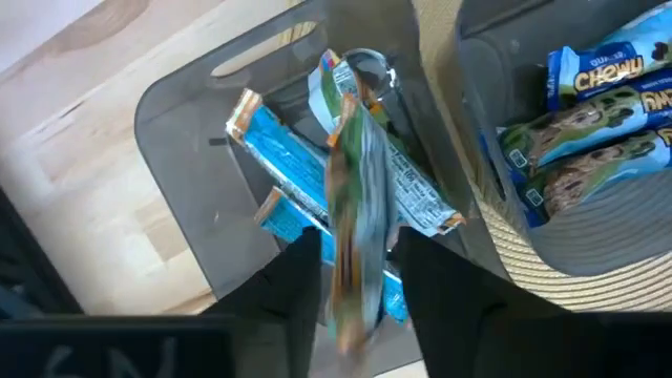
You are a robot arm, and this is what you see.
Is the point at (642, 180) less than 10 centimeters away from where the picture was taken? (yes/no)
=> no
Tell me how far into the scene the point at (458, 145) sits, measured from the camera. Answer in centimeters. Answer in a sentence.
=> The estimated depth of the point at (458, 145) from the camera is 22.9 centimeters.
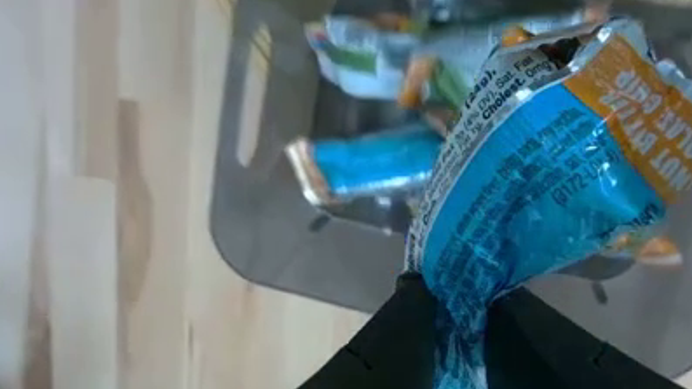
Is the blue-and-orange wrapped granola bar located at (558, 168) less than 20 centimeters away from where the picture was taken? (yes/no)
=> yes
Tell me how far into the scene the point at (150, 238) sits, measured from the camera. Answer in centimeters. Answer in a sentence.
=> The estimated depth of the point at (150, 238) from the camera is 33.9 centimeters.
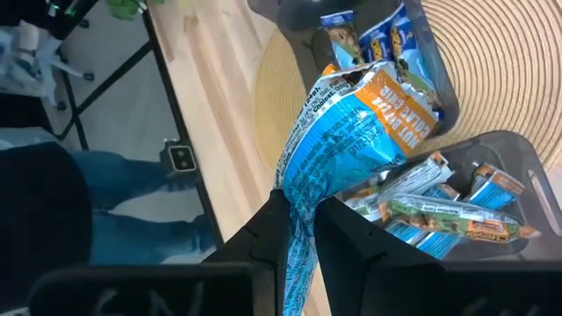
Is the point at (507, 158) less than 20 centimeters away from where the picture was taken? (yes/no)
=> no
Tell me how far into the scene the blue-and-orange granola bar located at (352, 140) sits, measured from the camera. Answer in centimeters. Answer in a sentence.
=> The estimated depth of the blue-and-orange granola bar located at (352, 140) from the camera is 8.2 centimeters.
